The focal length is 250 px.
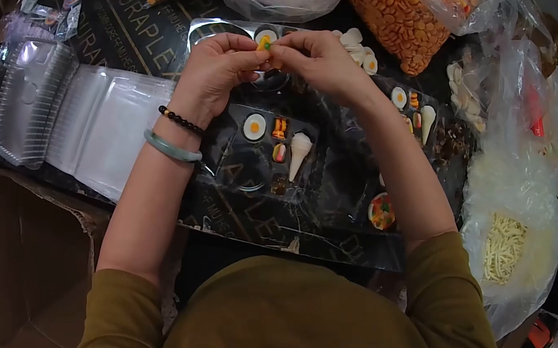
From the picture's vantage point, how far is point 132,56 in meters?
0.311

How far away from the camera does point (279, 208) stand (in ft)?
1.186

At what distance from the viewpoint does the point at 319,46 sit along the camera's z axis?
0.790 ft

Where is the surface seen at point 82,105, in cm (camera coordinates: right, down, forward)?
(-29.7, -11.7, 29.1)

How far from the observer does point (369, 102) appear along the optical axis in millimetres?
243

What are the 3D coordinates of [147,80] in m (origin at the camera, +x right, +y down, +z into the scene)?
(-0.189, -0.144, 0.321)

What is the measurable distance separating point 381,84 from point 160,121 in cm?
34.4

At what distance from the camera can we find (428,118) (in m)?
0.378

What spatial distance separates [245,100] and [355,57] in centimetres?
18.6

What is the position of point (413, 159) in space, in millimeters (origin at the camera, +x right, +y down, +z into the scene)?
(149, -18, 249)

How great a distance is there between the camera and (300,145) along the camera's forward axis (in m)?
0.340

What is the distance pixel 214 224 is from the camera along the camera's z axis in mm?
346

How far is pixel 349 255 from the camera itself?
1.253ft

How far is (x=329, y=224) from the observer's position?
1.231 feet

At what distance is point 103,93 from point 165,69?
0.340 ft

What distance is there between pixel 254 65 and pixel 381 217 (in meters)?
0.284
